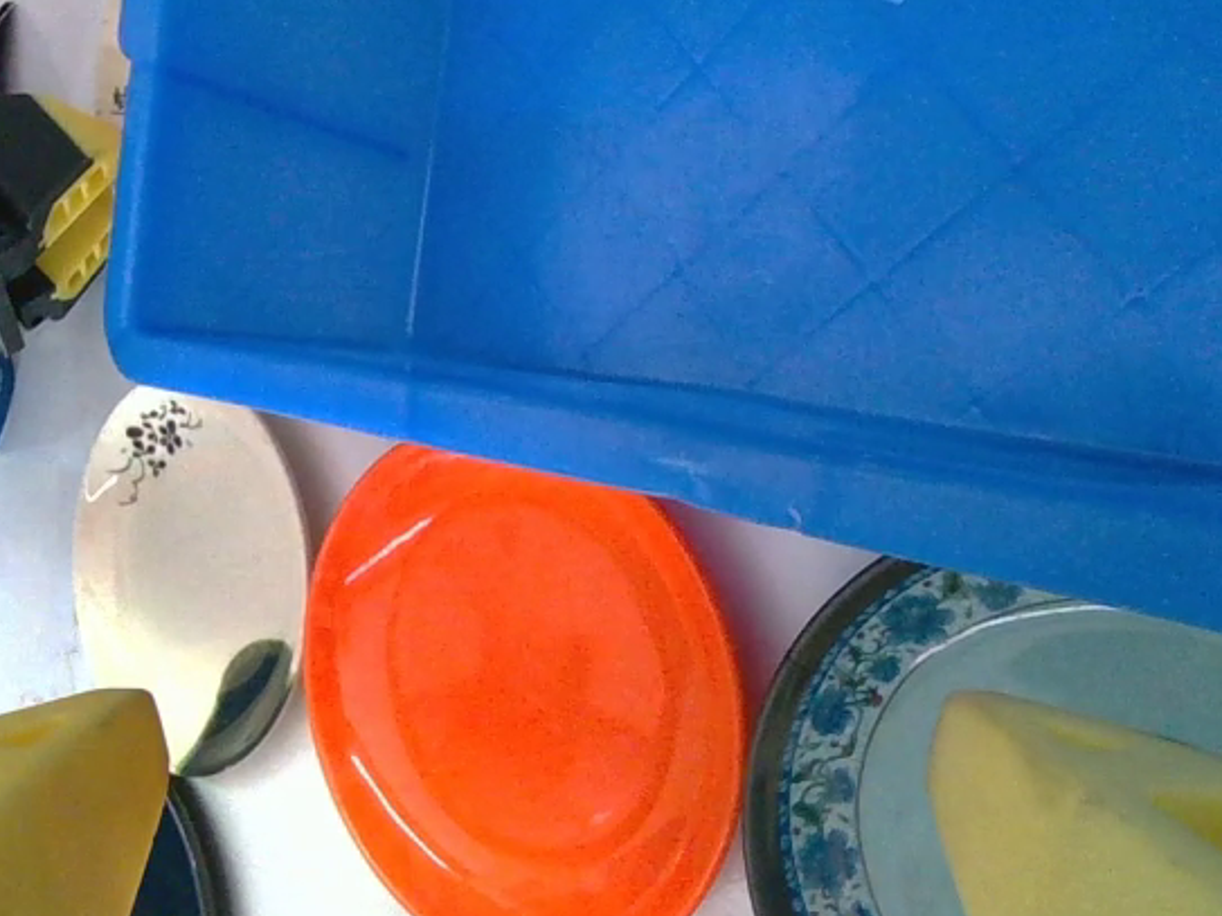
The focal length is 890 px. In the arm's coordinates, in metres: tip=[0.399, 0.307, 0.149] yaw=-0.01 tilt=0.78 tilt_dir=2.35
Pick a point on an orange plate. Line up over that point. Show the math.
Orange plate: at (523, 683)
Going straight down, the gripper lands at: (856, 602)
Error right in the image: about -0.096 m
Error up in the image: about -0.032 m
Image right, in the arm's axes = (cos(yaw), sin(yaw)) = (cos(-0.01), sin(-0.01)) = (1.000, -0.010)
Image up, in the arm's axes = (-sin(yaw), cos(yaw)) = (0.010, 1.000)
Move = error right * image right + error up * image up = -0.096 * (1.000, -0.010) + (-0.032) * (0.010, 1.000) = (-0.096, -0.031) m
Target = tip + move = (0.399, 0.307) + (-0.096, -0.031) = (0.303, 0.276) m
Distance to move = sqrt((-0.096)^2 + (-0.031)^2) = 0.101 m
Lined up before the move (within 0.02 m)? 0.101 >= 0.02, so no
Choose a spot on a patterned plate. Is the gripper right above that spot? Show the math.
Patterned plate: at (842, 840)
Going straight down, the gripper lands at: (856, 602)
Error right in the image: about -0.006 m
Error up in the image: about -0.054 m
Image right, in the arm's axes = (cos(yaw), sin(yaw)) = (cos(-0.01), sin(-0.01)) = (1.000, -0.010)
Image up, in the arm's axes = (-sin(yaw), cos(yaw)) = (0.010, 1.000)
Move = error right * image right + error up * image up = -0.006 * (1.000, -0.010) + (-0.054) * (0.010, 1.000) = (-0.007, -0.054) m
Target = tip + move = (0.399, 0.307) + (-0.007, -0.054) = (0.392, 0.253) m
Distance to move = sqrt((-0.007)^2 + (-0.054)^2) = 0.054 m
Lined up (within 0.02 m)? 0.054 >= 0.02, so no
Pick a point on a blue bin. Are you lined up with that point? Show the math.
Blue bin: at (818, 205)
Going straight down, the gripper lands at: (856, 602)
Error right in the image: about -0.011 m
Error up in the image: about 0.090 m
Image right, in the arm's axes = (cos(yaw), sin(yaw)) = (cos(-0.01), sin(-0.01)) = (1.000, -0.010)
Image up, in the arm's axes = (-sin(yaw), cos(yaw)) = (0.010, 1.000)
Move = error right * image right + error up * image up = -0.011 * (1.000, -0.010) + 0.090 * (0.010, 1.000) = (-0.010, 0.090) m
Target = tip + move = (0.399, 0.307) + (-0.010, 0.090) = (0.389, 0.397) m
Distance to move = sqrt((-0.010)^2 + 0.090^2) = 0.091 m
Lined up (within 0.02 m)? 0.091 >= 0.02, so no
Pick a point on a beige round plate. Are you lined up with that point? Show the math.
Beige round plate: at (192, 548)
Going straight down, the gripper lands at: (856, 602)
Error right in the image: about -0.260 m
Error up in the image: about -0.005 m (measured parallel to the ground, though from here the point appears above the landing spot)
Image right, in the arm's axes = (cos(yaw), sin(yaw)) = (cos(-0.01), sin(-0.01)) = (1.000, -0.010)
Image up, in the arm's axes = (-sin(yaw), cos(yaw)) = (0.010, 1.000)
Move = error right * image right + error up * image up = -0.260 * (1.000, -0.010) + (-0.005) * (0.010, 1.000) = (-0.260, -0.002) m
Target = tip + move = (0.399, 0.307) + (-0.260, -0.002) = (0.139, 0.305) m
Distance to move = sqrt((-0.260)^2 + (-0.002)^2) = 0.260 m
Lined up (within 0.02 m)? 0.260 >= 0.02, so no
